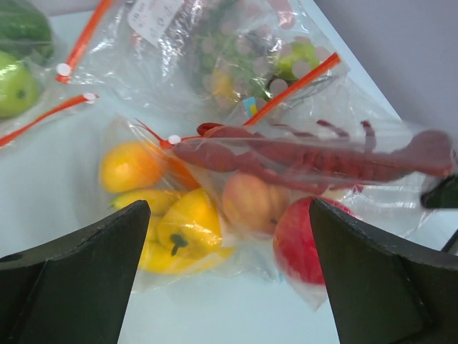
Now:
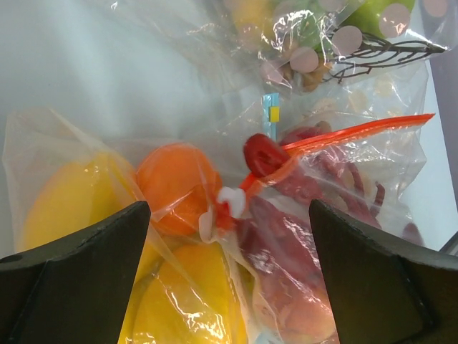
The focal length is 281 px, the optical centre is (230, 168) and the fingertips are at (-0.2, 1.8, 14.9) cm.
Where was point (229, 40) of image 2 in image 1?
[211, 106]
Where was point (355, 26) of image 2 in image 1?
[280, 79]
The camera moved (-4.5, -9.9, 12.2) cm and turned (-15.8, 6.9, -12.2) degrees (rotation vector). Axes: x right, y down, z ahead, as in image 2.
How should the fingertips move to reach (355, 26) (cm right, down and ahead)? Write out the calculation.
Match in image 1: (280, 79)
Lens distortion: small
With the camera's turn undone = (280, 79) rotated by (15.8, -6.9, 12.2) degrees = (278, -2)
Disparity in x = 278 − 355 = -77 px
Pixels from centre = 278 − 230 = 48 px
Depth = (focal length × move right − pixels from centre × move ahead) / disparity = (281 × (-4.5) − 48 × 12.2) / (-77) = (-1264.5 − 585.6) / (-77) = -1850.1 / (-77) = 24.0 cm
Right of the camera = (x − centre x) × depth / focal length = (355 − 230) × 24.0 / 281 = 10.7 cm
Down from the camera = (y − centre y) × depth / focal length = (26 − 168) × 24.0 / 281 = -12.1 cm
From the fingertips = (right, down, depth) − fingertips = (10.7, -12.1, 24.0) − (-0.2, 1.8, 14.9) = (10.9, -13.9, 9.1) cm
Between the fingers? no
